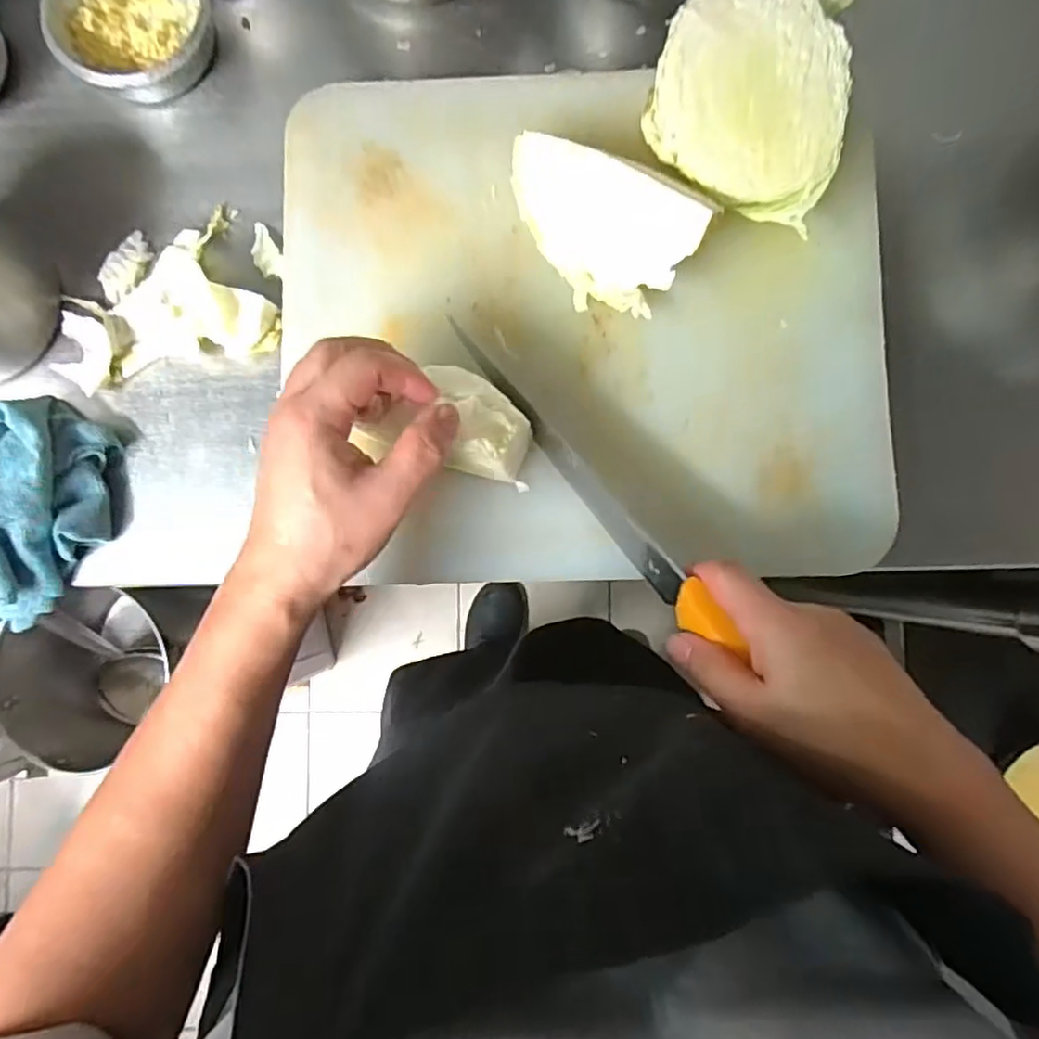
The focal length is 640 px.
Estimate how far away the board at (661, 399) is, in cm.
42.1
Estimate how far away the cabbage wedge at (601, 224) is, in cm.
39.5
